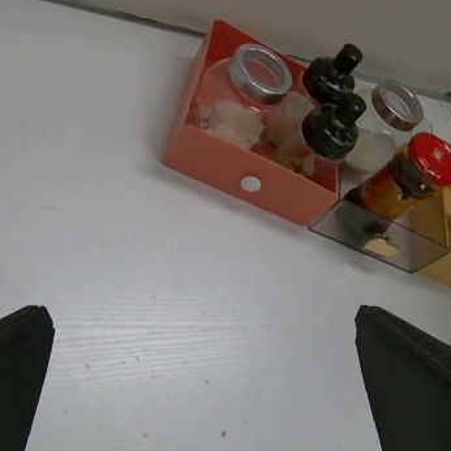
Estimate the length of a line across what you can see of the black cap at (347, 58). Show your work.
Physical size ≈ 3.1 cm
Edge pixels: (337, 71), (357, 47)
Size in pixels = √((357 - 337)² + (71 - 47)²) = 31 px
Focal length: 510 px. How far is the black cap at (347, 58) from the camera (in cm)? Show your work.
Distance = focal length × physical size / size in pixels = 510 × 3.1 / 31 = 51.0 cm
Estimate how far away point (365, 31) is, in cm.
74.9
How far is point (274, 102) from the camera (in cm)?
51.7
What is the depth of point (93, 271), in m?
0.45
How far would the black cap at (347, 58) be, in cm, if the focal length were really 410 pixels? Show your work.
Distance = focal length × physical size / size in pixels = 410 × 3.1 / 31 = 41.0 cm
